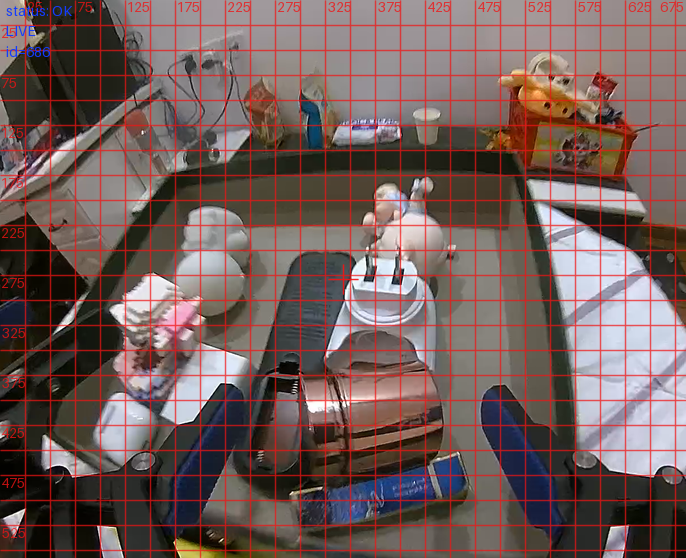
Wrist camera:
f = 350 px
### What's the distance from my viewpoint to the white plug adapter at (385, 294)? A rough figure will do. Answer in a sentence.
That's 6 inches.

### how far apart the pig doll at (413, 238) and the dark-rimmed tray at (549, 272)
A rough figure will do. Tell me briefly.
Roughly 3 inches in a straight line.

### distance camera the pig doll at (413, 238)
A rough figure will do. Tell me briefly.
Looks like 7 inches.

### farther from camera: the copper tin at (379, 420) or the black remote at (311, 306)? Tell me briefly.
The black remote, by depth.

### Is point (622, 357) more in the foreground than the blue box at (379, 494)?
no

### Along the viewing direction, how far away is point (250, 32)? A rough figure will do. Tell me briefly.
About 33 inches.

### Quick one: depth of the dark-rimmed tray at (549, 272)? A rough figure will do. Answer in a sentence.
It's roughly 6 inches from the lens.

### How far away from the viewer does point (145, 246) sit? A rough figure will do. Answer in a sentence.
I'd say 10 inches.

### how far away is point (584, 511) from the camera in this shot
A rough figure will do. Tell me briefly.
2 inches or so.

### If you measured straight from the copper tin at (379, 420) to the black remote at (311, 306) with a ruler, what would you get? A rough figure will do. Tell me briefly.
Approximately 4 inches.

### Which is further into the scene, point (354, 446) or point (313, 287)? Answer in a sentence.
It would be point (313, 287).

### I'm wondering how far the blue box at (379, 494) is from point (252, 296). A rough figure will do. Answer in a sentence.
I get 6 inches.

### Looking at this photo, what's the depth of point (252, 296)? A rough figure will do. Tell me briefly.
9 inches or so.

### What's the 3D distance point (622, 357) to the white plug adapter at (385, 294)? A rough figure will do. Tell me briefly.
Around 6 inches.

